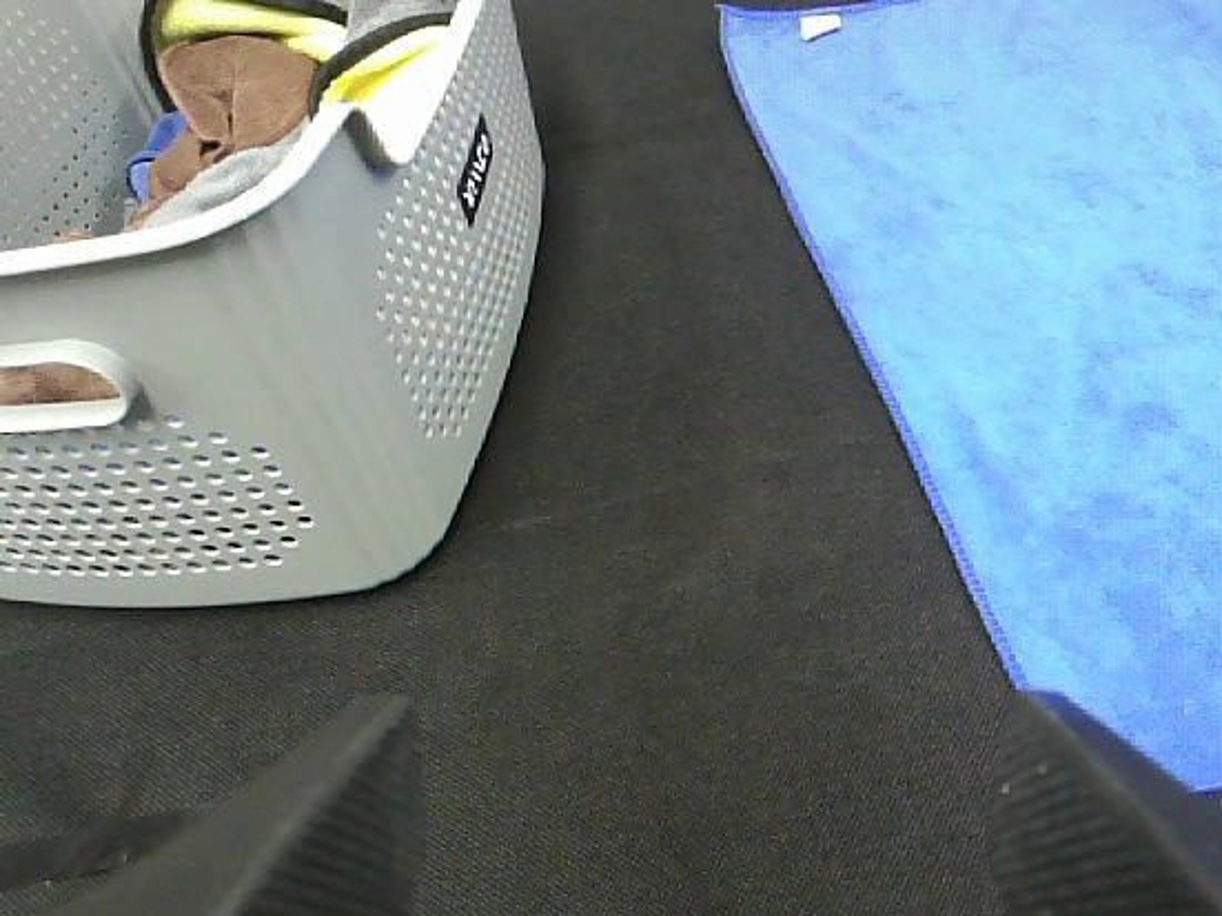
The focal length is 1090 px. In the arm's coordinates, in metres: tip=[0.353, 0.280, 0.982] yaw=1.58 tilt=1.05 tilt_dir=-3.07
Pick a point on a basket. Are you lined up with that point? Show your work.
Basket: pixel (291, 424)
Spot straight below the gripper: below the image
Gap right in the image ≈ -0.152 m
Gap up in the image ≈ 0.200 m
Image right, in the arm's axes = (cos(yaw), sin(yaw)) = (cos(1.58), sin(1.58)) = (-0.009, 1.000)
Image up, in the arm's axes = (-sin(yaw), cos(yaw)) = (-1.000, -0.009)
Move = gap right * image right + gap up * image up = -0.152 * (-0.009, 1.000) + 0.200 * (-1.000, -0.009) = (-0.199, -0.154) m
Goal = tip + move = (0.353, 0.280) + (-0.199, -0.154) = (0.154, 0.126) m
Length of the move = sqrt((-0.199)^2 + (-0.154)^2) = 0.252 m
Lined up (within 0.02 m)? 0.252 >= 0.02, so no
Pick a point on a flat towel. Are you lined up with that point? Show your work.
Flat towel: pixel (1110, 333)
Spot straight below the gripper: below the image
Gap right in the image ≈ 0.170 m
Gap up in the image ≈ 0.325 m
Image right, in the arm's axes = (cos(yaw), sin(yaw)) = (cos(1.58), sin(1.58)) = (-0.009, 1.000)
Image up, in the arm's axes = (-sin(yaw), cos(yaw)) = (-1.000, -0.009)
Move = gap right * image right + gap up * image up = 0.170 * (-0.009, 1.000) + 0.325 * (-1.000, -0.009) = (-0.327, 0.167) m
Goal = tip + move = (0.353, 0.280) + (-0.327, 0.167) = (0.026, 0.447) m
Length of the move = sqrt((-0.327)^2 + 0.167^2) = 0.367 m
Lined up (within 0.02 m)? 0.367 >= 0.02, so no
